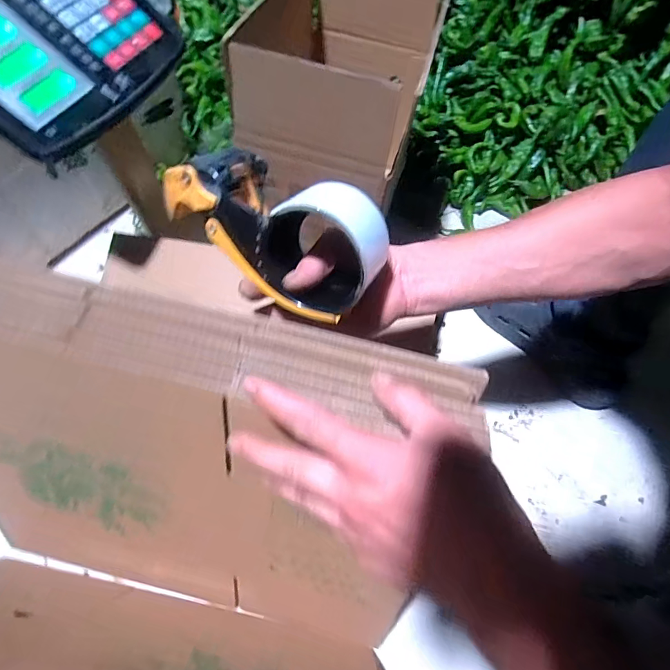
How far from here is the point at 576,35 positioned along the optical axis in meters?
0.774

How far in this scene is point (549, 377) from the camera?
634mm

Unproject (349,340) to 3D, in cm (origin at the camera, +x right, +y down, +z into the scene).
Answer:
(1.0, 0.4, 29.5)

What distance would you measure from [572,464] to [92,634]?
592 mm

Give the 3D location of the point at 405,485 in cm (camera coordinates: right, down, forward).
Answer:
(3.5, 7.5, 20.7)

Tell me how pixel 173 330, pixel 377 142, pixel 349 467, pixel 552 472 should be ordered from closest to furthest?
1. pixel 349 467
2. pixel 173 330
3. pixel 377 142
4. pixel 552 472

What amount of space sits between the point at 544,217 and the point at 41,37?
514mm

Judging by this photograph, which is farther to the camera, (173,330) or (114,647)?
(114,647)

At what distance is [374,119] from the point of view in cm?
37.5

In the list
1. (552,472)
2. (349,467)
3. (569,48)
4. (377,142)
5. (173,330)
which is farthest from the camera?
(569,48)

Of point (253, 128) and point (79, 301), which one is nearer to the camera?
point (79, 301)

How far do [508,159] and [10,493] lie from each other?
0.901 m

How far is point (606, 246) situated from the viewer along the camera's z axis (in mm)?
323

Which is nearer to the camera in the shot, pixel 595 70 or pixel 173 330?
pixel 173 330

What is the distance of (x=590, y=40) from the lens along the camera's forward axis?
2.526ft

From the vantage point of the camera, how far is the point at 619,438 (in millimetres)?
598

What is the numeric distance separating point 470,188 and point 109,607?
2.671 ft

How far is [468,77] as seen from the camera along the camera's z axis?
743 millimetres

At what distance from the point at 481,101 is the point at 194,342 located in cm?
73.0

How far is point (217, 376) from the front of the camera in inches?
10.79

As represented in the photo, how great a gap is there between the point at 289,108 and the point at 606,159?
28.51 inches

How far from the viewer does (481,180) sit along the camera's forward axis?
0.774m

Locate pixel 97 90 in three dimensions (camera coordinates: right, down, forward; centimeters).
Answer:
(-24.9, -25.6, 43.4)
